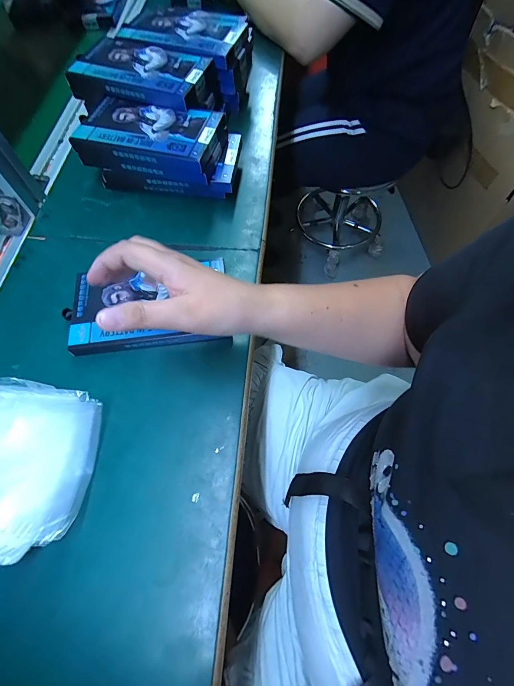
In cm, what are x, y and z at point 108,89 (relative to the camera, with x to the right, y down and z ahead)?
(-18.7, -32.1, 41.6)

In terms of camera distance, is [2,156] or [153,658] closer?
[153,658]

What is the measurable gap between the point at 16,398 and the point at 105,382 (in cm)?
8.1

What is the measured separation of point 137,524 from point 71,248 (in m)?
0.326

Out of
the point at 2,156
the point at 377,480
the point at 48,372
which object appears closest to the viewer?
the point at 377,480

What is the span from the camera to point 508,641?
0.144 m

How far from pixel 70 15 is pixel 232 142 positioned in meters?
0.543

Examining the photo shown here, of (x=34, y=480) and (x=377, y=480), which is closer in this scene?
(x=377, y=480)

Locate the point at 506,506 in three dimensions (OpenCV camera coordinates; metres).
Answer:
(0.116, 0.076, 0.153)

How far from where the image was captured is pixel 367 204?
1.312 meters

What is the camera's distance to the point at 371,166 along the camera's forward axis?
0.899 m

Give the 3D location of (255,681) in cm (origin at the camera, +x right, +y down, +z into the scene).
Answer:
(-0.2, 38.9, 38.5)

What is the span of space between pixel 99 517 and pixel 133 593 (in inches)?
2.54

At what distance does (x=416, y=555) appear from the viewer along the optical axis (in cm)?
17.3

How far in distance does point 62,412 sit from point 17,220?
0.894 feet

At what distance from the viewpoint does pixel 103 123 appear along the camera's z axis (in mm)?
402

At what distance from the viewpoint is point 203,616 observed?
0.846 feet

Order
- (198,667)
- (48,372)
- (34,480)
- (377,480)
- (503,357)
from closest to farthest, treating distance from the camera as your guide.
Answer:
1. (503,357)
2. (377,480)
3. (198,667)
4. (34,480)
5. (48,372)

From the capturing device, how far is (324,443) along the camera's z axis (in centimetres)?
37.4

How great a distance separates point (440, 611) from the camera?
163mm

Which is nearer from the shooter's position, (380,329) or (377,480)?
(377,480)

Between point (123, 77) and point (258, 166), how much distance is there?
0.195 metres

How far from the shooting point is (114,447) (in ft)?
1.014
